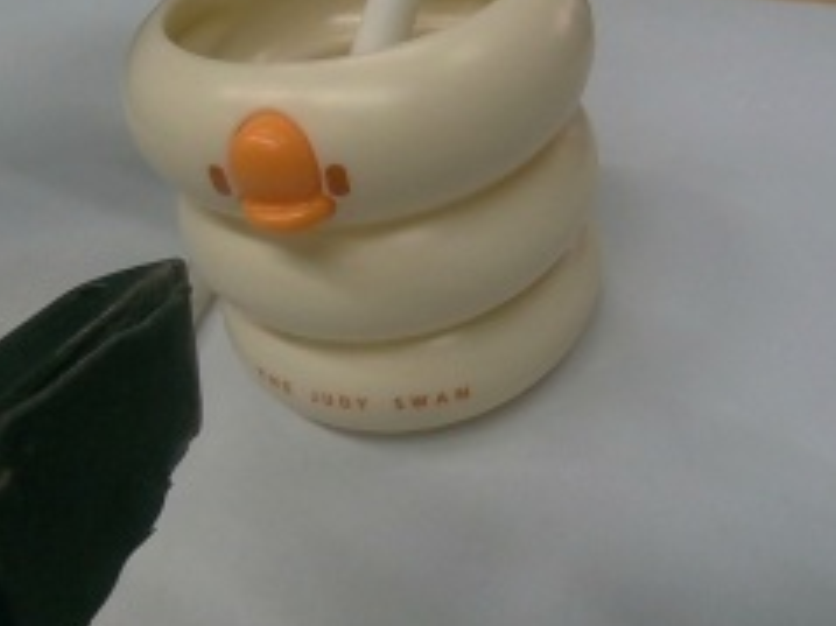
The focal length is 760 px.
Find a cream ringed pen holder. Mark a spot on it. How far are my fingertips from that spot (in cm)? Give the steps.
Where the fingertips would meet: at (549, 292), depth ≈ 11.2 cm
Cream ringed pen holder: at (383, 173), depth ≈ 13.4 cm
Forward = object depth - fingertip depth = 13.4 - 11.2 = 2.2 cm
Right of the fingertips ≈ -2.7 cm
Down from the fingertips ≈ -2.0 cm
Distance = √(forward² + right² + down²) = √(2.2² + (-2.7)² + (-2.0)²) = 4.0 cm
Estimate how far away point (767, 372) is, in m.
0.19
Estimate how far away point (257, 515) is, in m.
0.18
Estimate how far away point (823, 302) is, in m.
0.21
